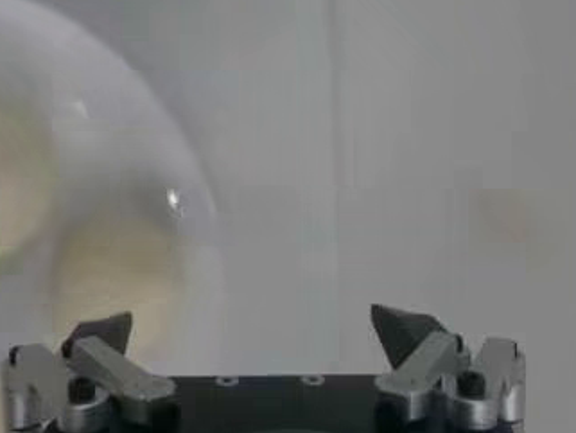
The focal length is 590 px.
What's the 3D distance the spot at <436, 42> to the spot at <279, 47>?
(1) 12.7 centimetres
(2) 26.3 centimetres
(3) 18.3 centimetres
1
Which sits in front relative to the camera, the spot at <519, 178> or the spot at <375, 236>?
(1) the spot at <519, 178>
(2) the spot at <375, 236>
1
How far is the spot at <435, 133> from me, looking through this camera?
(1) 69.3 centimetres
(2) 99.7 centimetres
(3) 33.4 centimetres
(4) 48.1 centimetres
4
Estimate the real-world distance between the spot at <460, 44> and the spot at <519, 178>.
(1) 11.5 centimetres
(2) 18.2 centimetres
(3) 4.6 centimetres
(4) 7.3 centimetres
1
